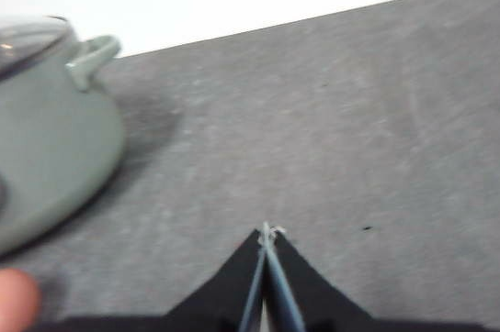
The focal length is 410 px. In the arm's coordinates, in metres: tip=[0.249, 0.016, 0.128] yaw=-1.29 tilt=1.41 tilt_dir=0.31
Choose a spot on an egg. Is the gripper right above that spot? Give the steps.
Egg: at (1, 309)
Going straight down, the gripper lands: below the image
Gap right in the image ≈ -0.184 m
Gap up in the image ≈ 0.071 m
Image right, in the arm's axes = (cos(yaw), sin(yaw)) = (cos(-1.29), sin(-1.29)) = (0.277, -0.961)
Image up, in the arm's axes = (-sin(yaw), cos(yaw)) = (0.961, 0.277)
Move = gap right * image right + gap up * image up = -0.184 * (0.277, -0.961) + 0.071 * (0.961, 0.277) = (0.017, 0.196) m
Goal = tip + move = (0.249, 0.016) + (0.017, 0.196) = (0.266, 0.212) m
Distance to move = sqrt(0.017^2 + 0.196^2) = 0.197 m
Lined up (within 0.02 m)? 0.197 >= 0.02, so no
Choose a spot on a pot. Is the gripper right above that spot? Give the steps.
Pot: at (33, 150)
Going straight down, the gripper lands: below the image
Gap right in the image ≈ -0.184 m
Gap up in the image ≈ 0.168 m
Image right, in the arm's axes = (cos(yaw), sin(yaw)) = (cos(-1.29), sin(-1.29)) = (0.277, -0.961)
Image up, in the arm's axes = (-sin(yaw), cos(yaw)) = (0.961, 0.277)
Move = gap right * image right + gap up * image up = -0.184 * (0.277, -0.961) + 0.168 * (0.961, 0.277) = (0.110, 0.223) m
Goal = tip + move = (0.249, 0.016) + (0.110, 0.223) = (0.359, 0.239) m
Distance to move = sqrt(0.110^2 + 0.223^2) = 0.249 m
Lined up (within 0.02 m)? 0.249 >= 0.02, so no
